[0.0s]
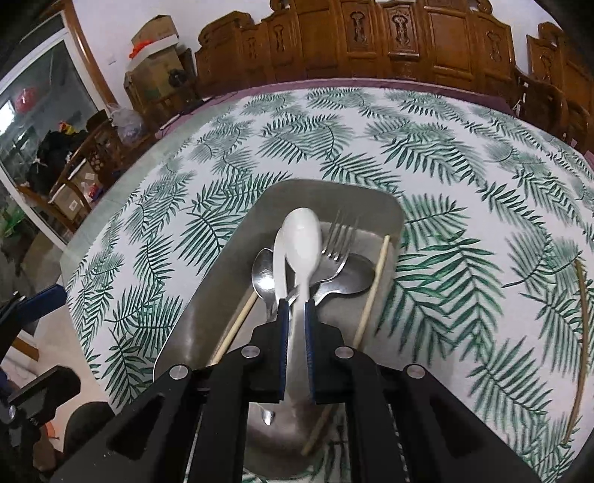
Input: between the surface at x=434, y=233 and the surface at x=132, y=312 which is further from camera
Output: the surface at x=132, y=312
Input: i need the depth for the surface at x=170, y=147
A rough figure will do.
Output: 58 centimetres
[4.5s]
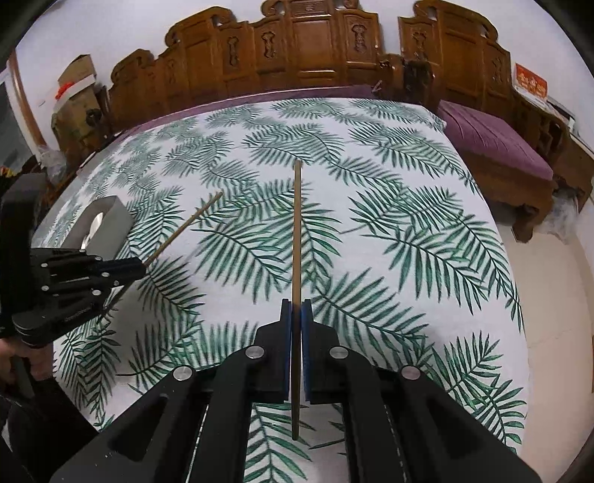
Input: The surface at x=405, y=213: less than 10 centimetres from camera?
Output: no
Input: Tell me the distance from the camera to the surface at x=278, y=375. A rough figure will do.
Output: 7 centimetres
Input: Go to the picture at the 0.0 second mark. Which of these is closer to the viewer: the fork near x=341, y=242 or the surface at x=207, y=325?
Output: the surface at x=207, y=325
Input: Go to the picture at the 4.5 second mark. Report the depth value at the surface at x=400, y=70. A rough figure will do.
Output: 49 centimetres
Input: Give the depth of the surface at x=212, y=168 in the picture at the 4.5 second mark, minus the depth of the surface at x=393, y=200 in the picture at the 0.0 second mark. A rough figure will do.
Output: 21 centimetres
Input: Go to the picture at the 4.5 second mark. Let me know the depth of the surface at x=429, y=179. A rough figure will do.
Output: 29 centimetres
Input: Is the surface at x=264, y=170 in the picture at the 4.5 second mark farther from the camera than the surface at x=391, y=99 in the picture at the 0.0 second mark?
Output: no
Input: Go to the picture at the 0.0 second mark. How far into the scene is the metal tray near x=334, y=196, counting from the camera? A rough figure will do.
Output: 20 centimetres
